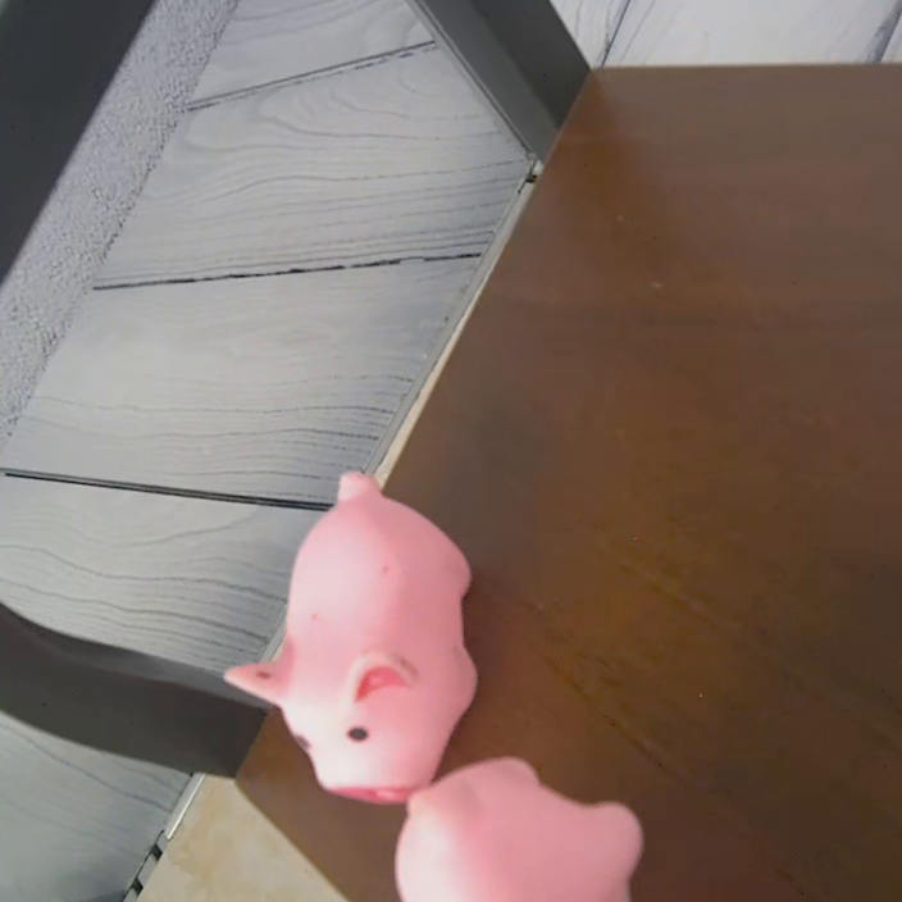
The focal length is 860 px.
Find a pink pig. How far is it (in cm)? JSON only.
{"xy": [368, 677], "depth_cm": 12.8}
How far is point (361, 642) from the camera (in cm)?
13.2
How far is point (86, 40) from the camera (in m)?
0.115
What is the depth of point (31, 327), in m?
0.523
